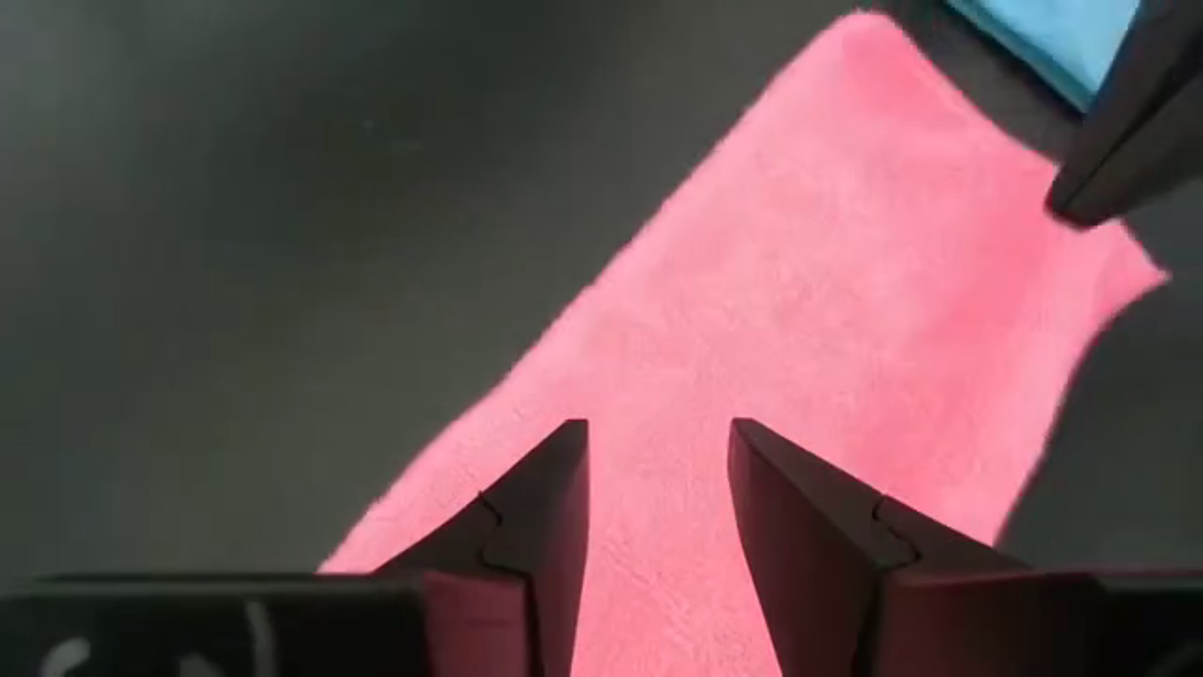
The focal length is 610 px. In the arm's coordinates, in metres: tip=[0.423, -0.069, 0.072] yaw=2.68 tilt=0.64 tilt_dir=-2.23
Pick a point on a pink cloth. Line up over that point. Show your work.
Pink cloth: pixel (828, 283)
Spot straight below the gripper: (607, 475)
Offset right in the image ≈ 0.074 m
Offset up in the image ≈ 0.062 m
Image right, in the arm's axes = (cos(yaw), sin(yaw)) = (cos(2.68), sin(2.68)) = (-0.895, 0.445)
Image up, in the arm's axes = (-sin(yaw), cos(yaw)) = (-0.445, -0.895)
Move = offset right · image right + offset up · image up = 0.074 · (-0.895, 0.445) + 0.062 · (-0.445, -0.895) = (-0.094, -0.023) m
New position = tip + move = (0.423, -0.069) + (-0.094, -0.023) = (0.329, -0.092) m
Distance to move = √((-0.094)² + (-0.023)²) = 0.097 m
Already lined up (within 0.02 m)? 0.097 ≥ 0.02, so no
